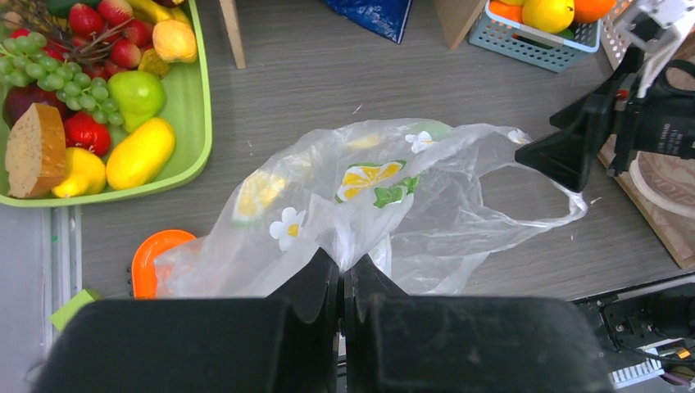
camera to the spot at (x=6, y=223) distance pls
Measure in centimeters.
I'd estimate 45.2cm.
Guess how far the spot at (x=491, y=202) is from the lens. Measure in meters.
I'd estimate 0.589m.
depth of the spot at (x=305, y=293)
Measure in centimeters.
Roughly 8.4cm from the viewpoint.
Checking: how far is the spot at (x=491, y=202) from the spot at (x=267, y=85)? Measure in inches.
Straight line: 16.6in.
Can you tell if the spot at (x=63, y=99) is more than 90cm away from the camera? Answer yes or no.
No.
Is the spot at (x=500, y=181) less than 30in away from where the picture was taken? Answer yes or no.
Yes.
